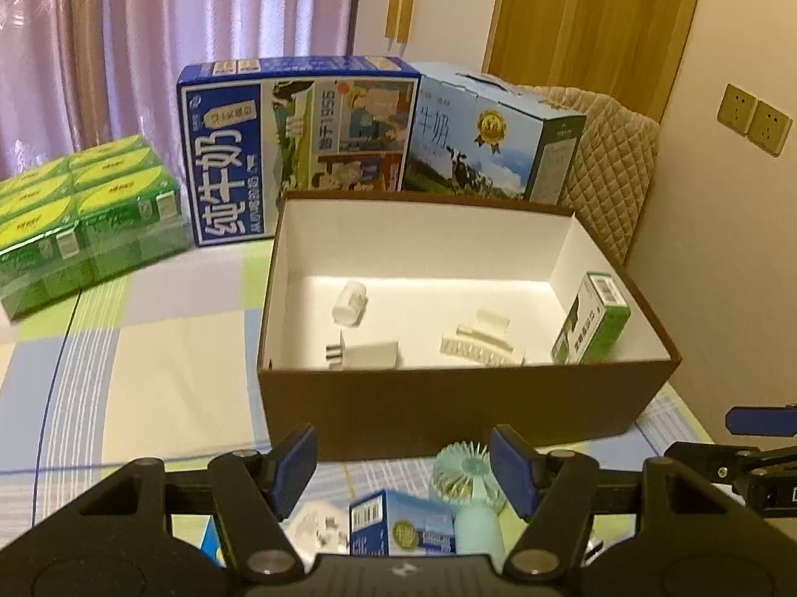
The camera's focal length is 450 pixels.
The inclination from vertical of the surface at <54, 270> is 0°.
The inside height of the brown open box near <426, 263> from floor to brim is 11.4 centimetres.
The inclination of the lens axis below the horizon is 41°.
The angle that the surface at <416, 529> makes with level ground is 36°.
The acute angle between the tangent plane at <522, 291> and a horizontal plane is 5°.
